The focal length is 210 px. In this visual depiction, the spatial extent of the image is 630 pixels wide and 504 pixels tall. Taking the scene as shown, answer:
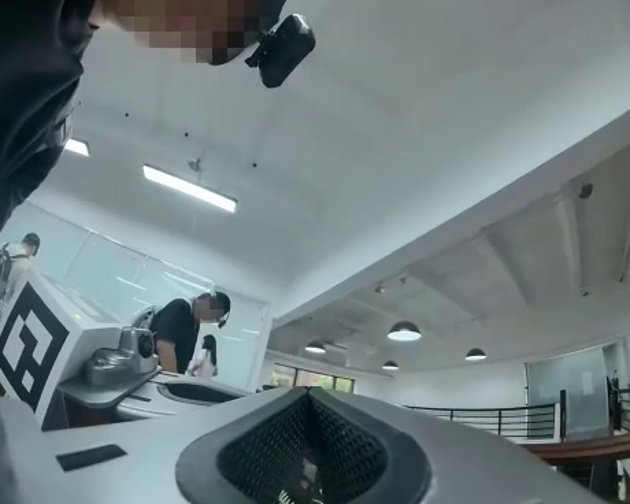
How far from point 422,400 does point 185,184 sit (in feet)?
22.144

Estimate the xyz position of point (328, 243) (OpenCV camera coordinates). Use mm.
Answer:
(157, -109, 2494)

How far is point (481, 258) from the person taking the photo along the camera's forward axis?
2.784m

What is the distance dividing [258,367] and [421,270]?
2976 mm

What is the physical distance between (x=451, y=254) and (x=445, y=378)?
3670mm

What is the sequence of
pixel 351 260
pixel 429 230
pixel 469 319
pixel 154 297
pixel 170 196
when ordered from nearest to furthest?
pixel 429 230, pixel 351 260, pixel 154 297, pixel 170 196, pixel 469 319

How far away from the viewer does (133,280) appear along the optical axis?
2.252 metres

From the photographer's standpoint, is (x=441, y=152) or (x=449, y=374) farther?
(x=449, y=374)

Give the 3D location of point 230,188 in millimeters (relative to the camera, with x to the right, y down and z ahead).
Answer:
(-1212, -953, 2881)

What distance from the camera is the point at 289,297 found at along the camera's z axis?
281.8 centimetres

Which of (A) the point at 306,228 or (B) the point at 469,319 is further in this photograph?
(B) the point at 469,319

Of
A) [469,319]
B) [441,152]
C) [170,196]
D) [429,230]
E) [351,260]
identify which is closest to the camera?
[429,230]

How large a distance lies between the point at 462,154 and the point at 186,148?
3019 mm

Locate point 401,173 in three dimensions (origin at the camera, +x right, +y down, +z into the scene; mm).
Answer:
(745, -695, 1705)

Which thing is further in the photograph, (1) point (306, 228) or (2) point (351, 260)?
(1) point (306, 228)

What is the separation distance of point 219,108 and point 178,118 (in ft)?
1.947

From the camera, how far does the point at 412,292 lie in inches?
143.67

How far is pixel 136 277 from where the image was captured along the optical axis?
2.289 meters

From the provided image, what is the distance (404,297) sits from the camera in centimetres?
380.3

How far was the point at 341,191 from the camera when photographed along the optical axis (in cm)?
271.1

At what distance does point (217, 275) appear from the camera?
9.457ft

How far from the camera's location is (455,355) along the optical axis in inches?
163.59

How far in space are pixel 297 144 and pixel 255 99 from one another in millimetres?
675
